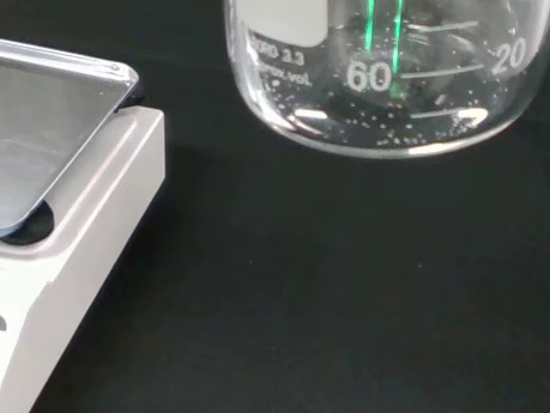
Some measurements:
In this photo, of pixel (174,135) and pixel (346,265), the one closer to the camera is pixel (346,265).
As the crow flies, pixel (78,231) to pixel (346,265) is 16.1 centimeters.
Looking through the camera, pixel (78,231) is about 34.0 centimeters away.
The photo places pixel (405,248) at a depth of 44.3 centimeters.
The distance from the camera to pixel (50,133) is 37.0 centimeters.
